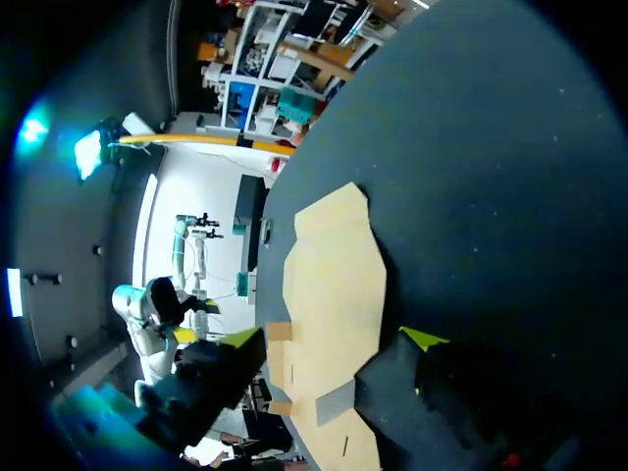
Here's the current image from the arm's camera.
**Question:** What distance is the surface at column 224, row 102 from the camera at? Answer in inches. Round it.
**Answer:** ~81 inches.

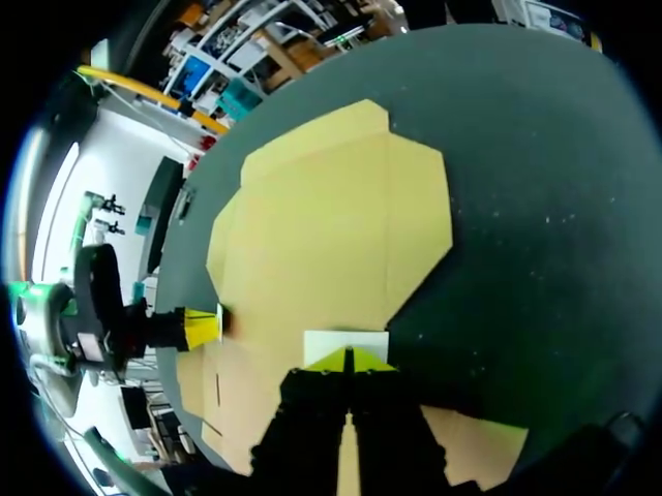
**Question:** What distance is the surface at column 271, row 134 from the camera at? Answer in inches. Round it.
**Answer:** ~10 inches.

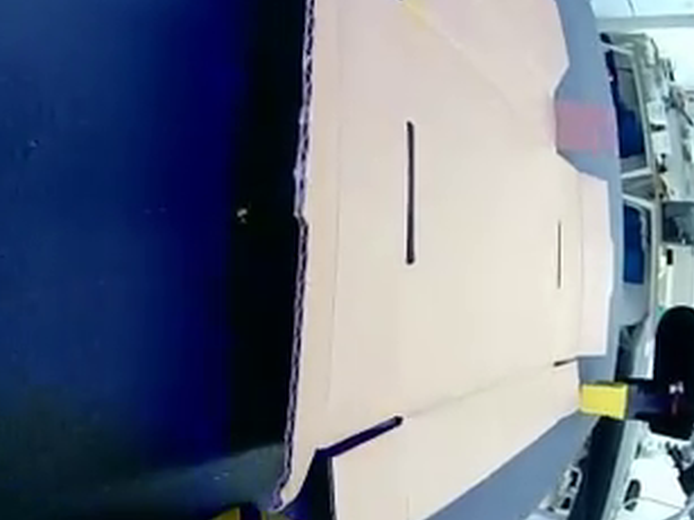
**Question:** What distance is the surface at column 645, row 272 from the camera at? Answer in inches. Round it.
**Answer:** ~146 inches.

